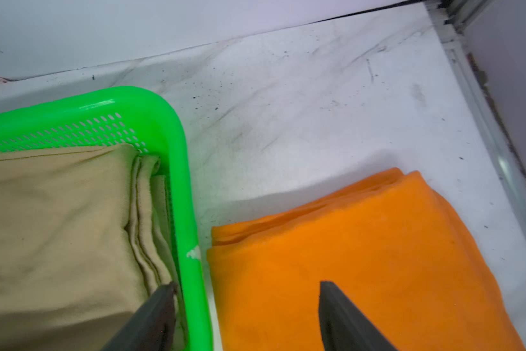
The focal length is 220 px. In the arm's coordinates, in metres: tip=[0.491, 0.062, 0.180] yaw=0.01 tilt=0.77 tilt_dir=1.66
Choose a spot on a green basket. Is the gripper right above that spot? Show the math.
Green basket: pixel (184, 171)
Where the gripper would land: (256, 267)
Error right in the picture ≈ -0.060 m
Error up in the picture ≈ 0.079 m
Picture right, in the arm's axes = (cos(yaw), sin(yaw)) = (cos(0.01), sin(0.01)) = (1.000, 0.010)
Picture up, in the arm's axes = (-sin(yaw), cos(yaw)) = (-0.010, 1.000)
Move = error right × picture right + error up × picture up = -0.060 × (1.000, 0.010) + 0.079 × (-0.010, 1.000) = (-0.061, 0.078) m
Goal = tip + move = (0.491, 0.062) + (-0.061, 0.078) = (0.430, 0.140) m
Length of the move = √((-0.061)² + 0.078²) = 0.099 m
Lined up (within 0.02 m)? 0.099 ≥ 0.02, so no
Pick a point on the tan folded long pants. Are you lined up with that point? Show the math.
Tan folded long pants: pixel (33, 236)
Where the gripper would land: (256, 267)
Error right in the picture ≈ -0.240 m
Error up in the picture ≈ 0.027 m
Picture right, in the arm's axes = (cos(yaw), sin(yaw)) = (cos(0.01), sin(0.01)) = (1.000, 0.010)
Picture up, in the arm's axes = (-sin(yaw), cos(yaw)) = (-0.010, 1.000)
Move = error right × picture right + error up × picture up = -0.240 × (1.000, 0.010) + 0.027 × (-0.010, 1.000) = (-0.240, 0.025) m
Goal = tip + move = (0.491, 0.062) + (-0.240, 0.025) = (0.251, 0.087) m
Length of the move = √((-0.240)² + 0.025²) = 0.241 m
Lined up (within 0.02 m)? 0.241 ≥ 0.02, so no
